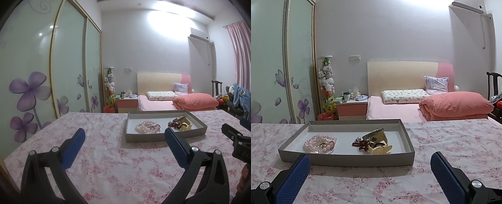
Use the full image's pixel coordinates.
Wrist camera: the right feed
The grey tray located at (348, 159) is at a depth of 11 in.
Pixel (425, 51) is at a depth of 89 in.
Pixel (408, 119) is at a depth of 55 in.
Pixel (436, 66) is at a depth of 89 in.
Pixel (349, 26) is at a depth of 86 in.
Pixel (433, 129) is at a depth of 18 in.
